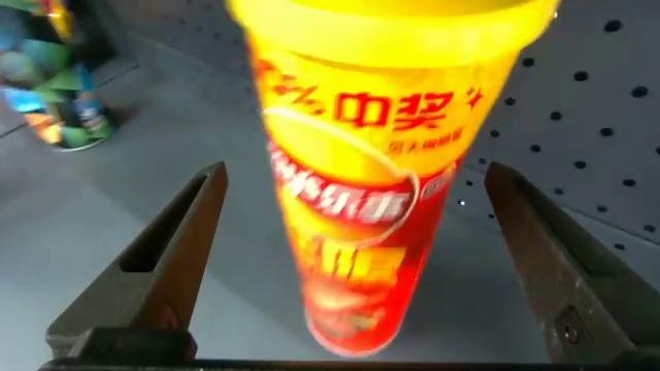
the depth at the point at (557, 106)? 7.7 inches
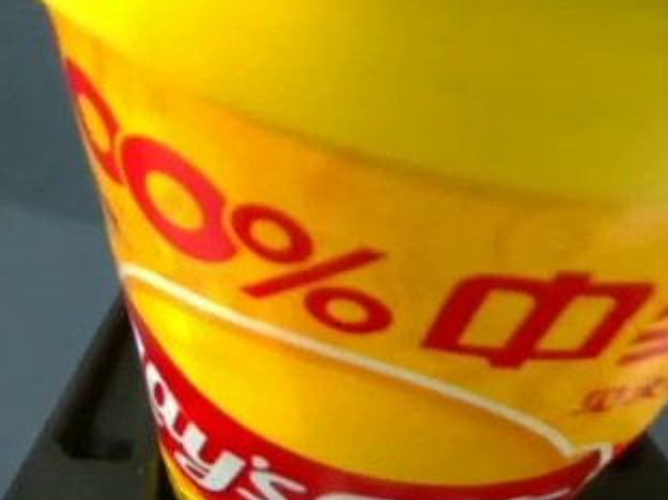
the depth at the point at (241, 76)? 1.5 inches
